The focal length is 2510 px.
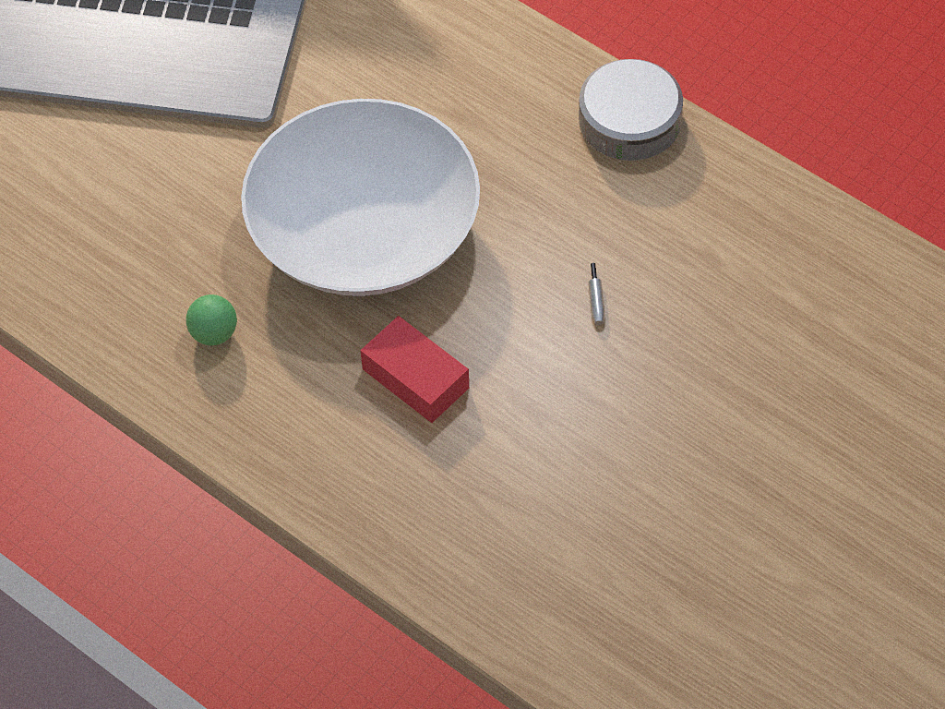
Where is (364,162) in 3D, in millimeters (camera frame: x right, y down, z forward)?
(-88, -157, 2051)

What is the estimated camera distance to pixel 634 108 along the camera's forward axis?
204.5cm

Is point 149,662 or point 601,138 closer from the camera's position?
point 601,138

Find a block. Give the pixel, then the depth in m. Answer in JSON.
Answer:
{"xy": [414, 368], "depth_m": 1.923}

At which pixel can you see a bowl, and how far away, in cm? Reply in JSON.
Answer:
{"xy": [360, 196], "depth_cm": 204.2}

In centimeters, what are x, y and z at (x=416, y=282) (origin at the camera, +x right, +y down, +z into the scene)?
(-4.5, -5.8, 200.0)

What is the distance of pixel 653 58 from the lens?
10.464 ft

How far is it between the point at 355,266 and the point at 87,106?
0.284 meters

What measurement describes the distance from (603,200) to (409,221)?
0.520 ft

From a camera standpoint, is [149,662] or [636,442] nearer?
[636,442]

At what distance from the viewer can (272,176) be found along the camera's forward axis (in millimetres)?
2023

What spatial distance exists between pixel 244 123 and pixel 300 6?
0.421ft

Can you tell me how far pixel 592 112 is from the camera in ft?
6.704

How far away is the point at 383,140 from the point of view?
6.718 ft

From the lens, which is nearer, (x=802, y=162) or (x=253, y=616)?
(x=253, y=616)

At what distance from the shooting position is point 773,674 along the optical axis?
1807 mm

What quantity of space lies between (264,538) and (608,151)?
36.57 inches

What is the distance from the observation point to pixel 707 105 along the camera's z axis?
3.146 m

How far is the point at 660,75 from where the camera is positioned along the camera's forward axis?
2.062 meters
